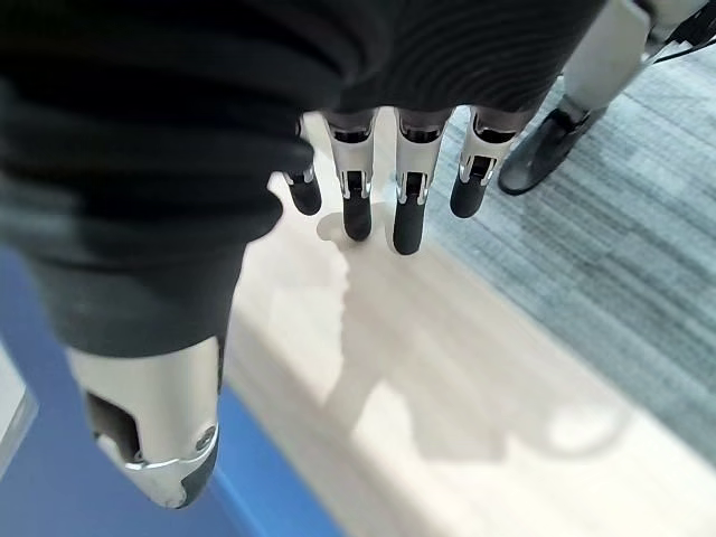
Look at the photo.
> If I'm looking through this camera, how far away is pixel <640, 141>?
70.5 centimeters.
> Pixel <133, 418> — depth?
7.4 centimeters.
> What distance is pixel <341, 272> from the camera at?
19.0 centimeters.
